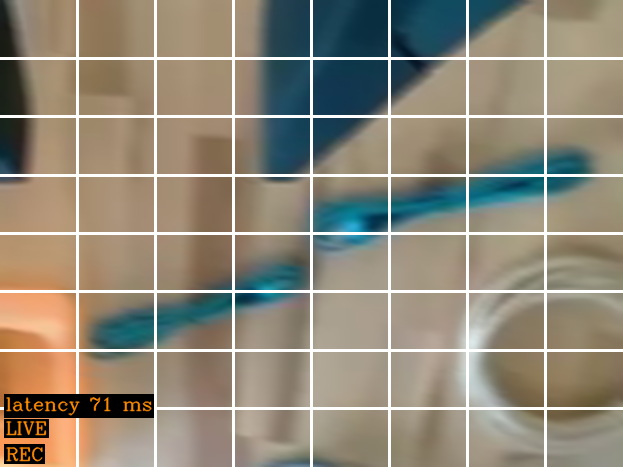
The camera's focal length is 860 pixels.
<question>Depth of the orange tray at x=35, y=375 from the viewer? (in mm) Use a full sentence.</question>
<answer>The z-distance from the camera to the orange tray at x=35, y=375 is 637 mm.</answer>
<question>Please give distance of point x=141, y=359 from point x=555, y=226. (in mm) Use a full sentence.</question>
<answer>The vector from point x=141, y=359 to point x=555, y=226 has a length of 301 mm.</answer>
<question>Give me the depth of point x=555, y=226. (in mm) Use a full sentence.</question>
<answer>The camera depth at point x=555, y=226 is 556 mm.</answer>
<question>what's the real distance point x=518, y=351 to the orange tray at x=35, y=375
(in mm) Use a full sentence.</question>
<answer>In the real scene, point x=518, y=351 and the orange tray at x=35, y=375 are separated by 355 mm, point to point.</answer>
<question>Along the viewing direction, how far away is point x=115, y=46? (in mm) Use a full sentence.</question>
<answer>In camera coordinates, point x=115, y=46 has a depth of 532 mm.</answer>
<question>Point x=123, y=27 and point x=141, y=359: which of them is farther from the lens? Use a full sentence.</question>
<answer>Between point x=123, y=27 and point x=141, y=359, the one lying at greater depth is point x=141, y=359.</answer>
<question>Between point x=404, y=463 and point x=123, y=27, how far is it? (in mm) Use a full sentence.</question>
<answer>The straight-line distance between point x=123, y=27 and point x=404, y=463 is 368 mm.</answer>
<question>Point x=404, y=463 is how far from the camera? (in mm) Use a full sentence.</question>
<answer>The distance from the camera to point x=404, y=463 comes out to 640 mm.</answer>
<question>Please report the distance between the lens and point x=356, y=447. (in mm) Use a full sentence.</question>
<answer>Point x=356, y=447 is at a depth of 638 mm.</answer>
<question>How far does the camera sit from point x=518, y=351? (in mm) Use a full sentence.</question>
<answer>The depth of point x=518, y=351 is 594 mm.</answer>
